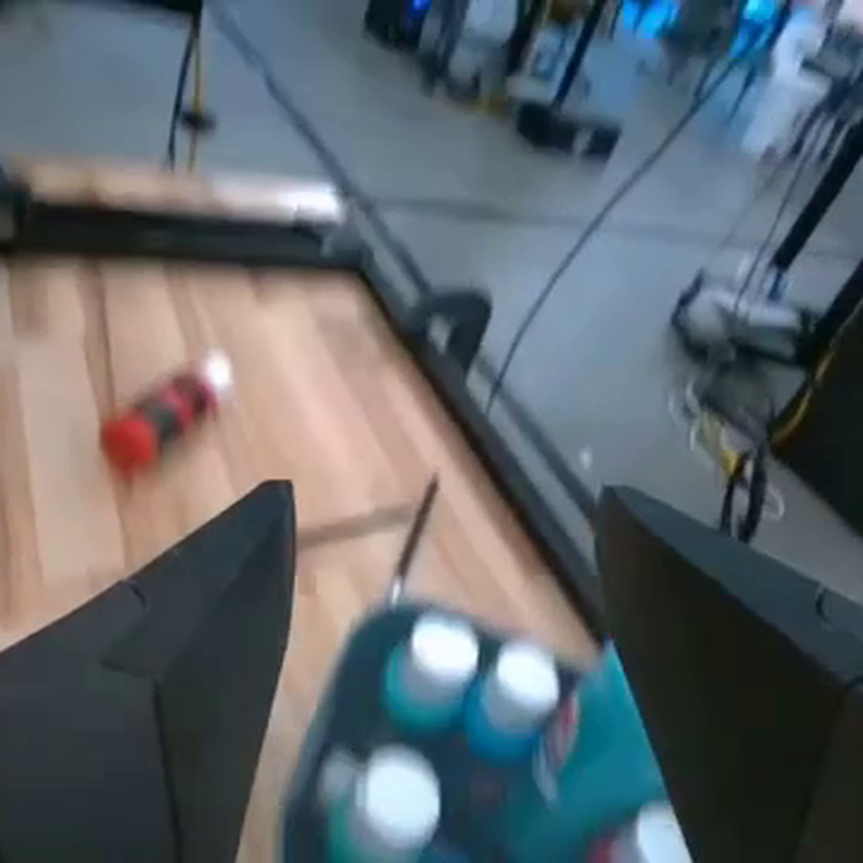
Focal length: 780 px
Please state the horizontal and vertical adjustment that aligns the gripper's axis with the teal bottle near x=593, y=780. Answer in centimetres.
Go 6.3 cm right and 15.7 cm down.
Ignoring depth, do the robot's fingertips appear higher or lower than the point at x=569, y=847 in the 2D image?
The robot's fingertips are higher in the 2D image.
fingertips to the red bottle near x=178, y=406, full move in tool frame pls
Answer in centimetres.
Shift 13.6 cm left, 9.1 cm down and 34.5 cm forward.
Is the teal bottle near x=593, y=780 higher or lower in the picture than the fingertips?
In the picture, the teal bottle near x=593, y=780 appears lower than the fingertips.
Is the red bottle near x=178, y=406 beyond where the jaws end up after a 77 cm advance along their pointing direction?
Nope.
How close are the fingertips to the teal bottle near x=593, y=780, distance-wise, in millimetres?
I estimate 208 mm.
